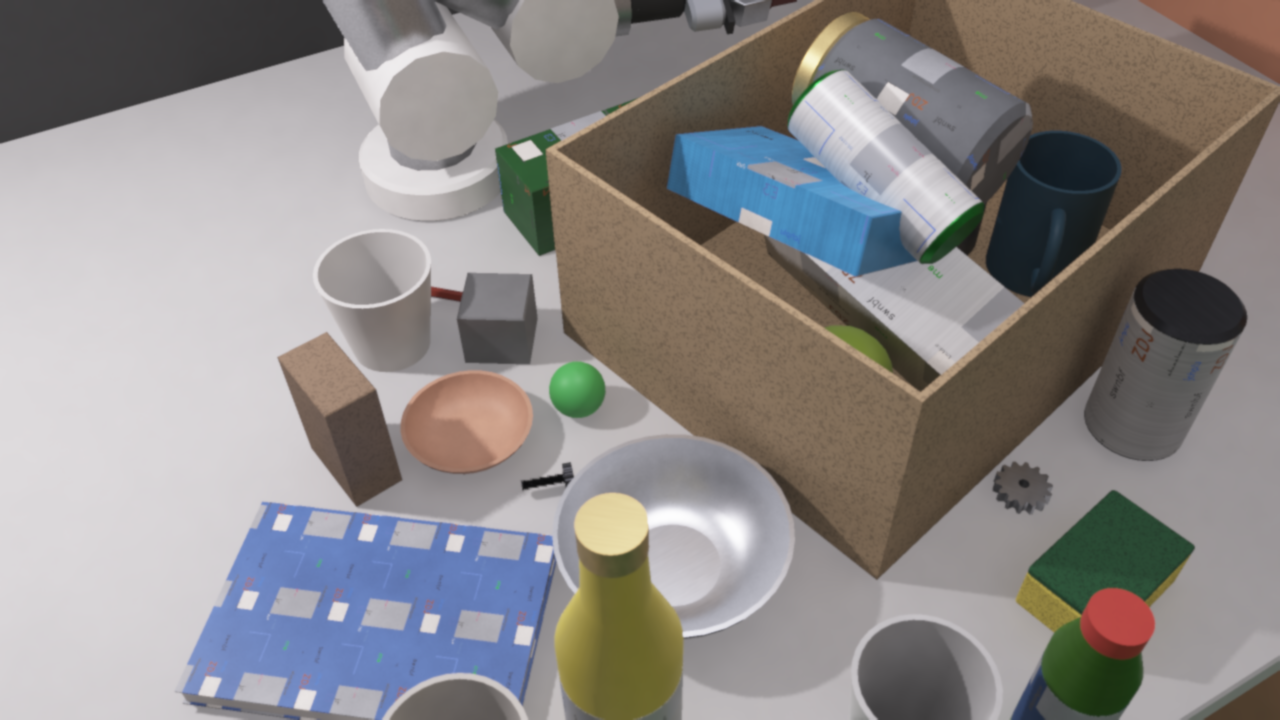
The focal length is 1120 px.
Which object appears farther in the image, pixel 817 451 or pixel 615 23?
pixel 615 23

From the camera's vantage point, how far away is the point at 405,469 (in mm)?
761

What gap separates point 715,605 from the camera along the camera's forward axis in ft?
2.230

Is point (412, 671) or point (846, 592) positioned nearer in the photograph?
point (412, 671)

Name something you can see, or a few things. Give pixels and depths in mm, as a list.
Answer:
- gear (1022,487): 731 mm
- can (884,164): 695 mm

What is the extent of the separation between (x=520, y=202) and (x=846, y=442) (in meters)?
0.373

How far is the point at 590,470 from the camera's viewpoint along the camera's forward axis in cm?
70.6

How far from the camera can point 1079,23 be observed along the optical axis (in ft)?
2.744

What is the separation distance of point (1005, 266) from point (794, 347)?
0.304 meters

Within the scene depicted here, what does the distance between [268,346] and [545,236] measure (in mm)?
229

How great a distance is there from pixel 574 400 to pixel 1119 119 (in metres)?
0.471

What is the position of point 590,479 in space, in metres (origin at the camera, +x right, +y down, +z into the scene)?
(-0.031, 0.076, 0.708)

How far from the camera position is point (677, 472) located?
2.388ft

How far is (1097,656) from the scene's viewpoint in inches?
20.68

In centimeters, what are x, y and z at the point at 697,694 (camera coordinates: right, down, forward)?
(3.3, 19.4, 64.6)

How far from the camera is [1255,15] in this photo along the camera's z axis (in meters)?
1.049

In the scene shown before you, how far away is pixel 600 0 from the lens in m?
0.919

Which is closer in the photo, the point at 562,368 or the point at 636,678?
the point at 636,678
